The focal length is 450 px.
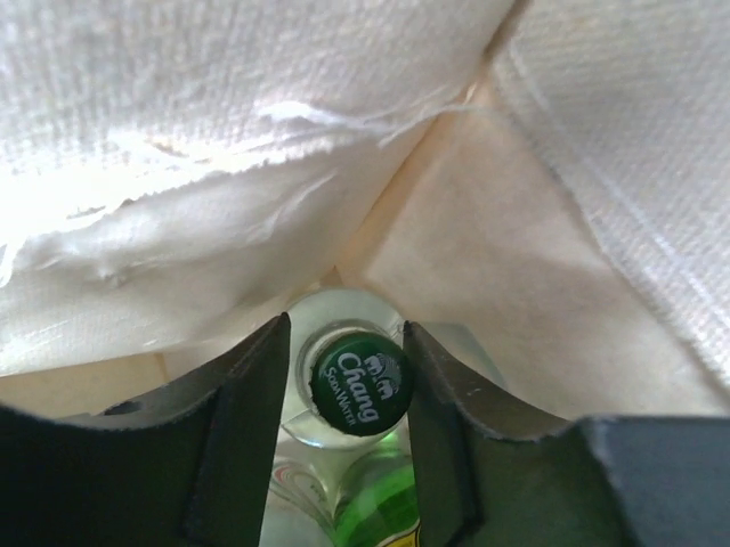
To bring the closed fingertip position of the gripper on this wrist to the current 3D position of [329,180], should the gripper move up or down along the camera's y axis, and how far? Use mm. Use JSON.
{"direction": "up", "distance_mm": 31}

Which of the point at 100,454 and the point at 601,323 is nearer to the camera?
the point at 100,454

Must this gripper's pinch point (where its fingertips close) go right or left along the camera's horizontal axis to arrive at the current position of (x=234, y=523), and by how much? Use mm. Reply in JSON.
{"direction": "left", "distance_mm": 20}

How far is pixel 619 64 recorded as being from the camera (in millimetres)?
42

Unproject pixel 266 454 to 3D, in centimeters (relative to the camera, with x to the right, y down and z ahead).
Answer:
(-2.5, 4.6, 11.6)

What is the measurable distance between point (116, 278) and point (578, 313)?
71 millimetres

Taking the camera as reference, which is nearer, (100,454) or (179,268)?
(100,454)

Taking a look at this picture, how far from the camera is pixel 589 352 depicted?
0.076 metres

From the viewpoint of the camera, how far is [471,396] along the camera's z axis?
8.5 centimetres

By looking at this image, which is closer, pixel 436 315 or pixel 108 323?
pixel 108 323

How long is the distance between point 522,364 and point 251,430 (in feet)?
0.214

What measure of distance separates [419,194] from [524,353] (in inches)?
1.74

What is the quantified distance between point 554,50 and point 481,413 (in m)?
0.055

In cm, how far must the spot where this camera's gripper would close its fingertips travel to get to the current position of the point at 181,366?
14.6

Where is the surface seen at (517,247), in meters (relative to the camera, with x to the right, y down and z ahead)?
(0.025, -0.005, 0.072)

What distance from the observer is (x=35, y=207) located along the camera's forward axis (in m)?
0.044

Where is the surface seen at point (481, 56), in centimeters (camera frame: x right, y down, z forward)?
(1.3, -2.4, 4.8)

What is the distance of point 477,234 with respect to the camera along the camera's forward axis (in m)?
0.080

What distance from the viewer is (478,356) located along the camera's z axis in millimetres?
136

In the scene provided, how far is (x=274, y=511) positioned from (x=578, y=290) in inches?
6.13

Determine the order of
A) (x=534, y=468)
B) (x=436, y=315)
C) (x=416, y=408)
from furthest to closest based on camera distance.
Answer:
(x=436, y=315) → (x=416, y=408) → (x=534, y=468)

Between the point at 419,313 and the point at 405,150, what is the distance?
98 mm

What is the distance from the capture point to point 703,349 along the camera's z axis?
55 mm

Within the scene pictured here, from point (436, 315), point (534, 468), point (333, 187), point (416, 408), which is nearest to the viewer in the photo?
point (534, 468)

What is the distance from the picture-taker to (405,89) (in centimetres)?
4.7

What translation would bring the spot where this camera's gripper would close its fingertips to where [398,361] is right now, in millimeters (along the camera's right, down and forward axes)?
(15, 4, -37)

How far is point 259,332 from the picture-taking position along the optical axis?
12.6 centimetres
